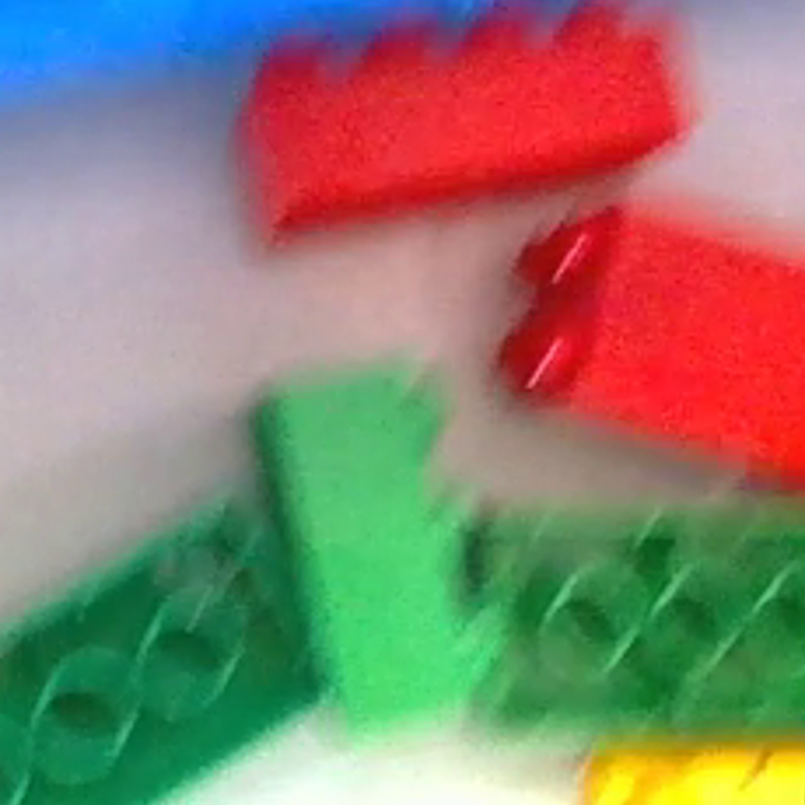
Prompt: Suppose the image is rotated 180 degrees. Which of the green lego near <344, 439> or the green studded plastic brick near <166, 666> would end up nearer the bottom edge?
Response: the green lego

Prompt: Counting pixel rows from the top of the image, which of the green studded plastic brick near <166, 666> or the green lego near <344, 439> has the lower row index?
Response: the green lego

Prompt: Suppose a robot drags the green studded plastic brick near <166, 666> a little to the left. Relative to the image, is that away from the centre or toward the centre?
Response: away from the centre

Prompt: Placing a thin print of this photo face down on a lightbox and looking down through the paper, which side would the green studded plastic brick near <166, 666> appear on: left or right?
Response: right

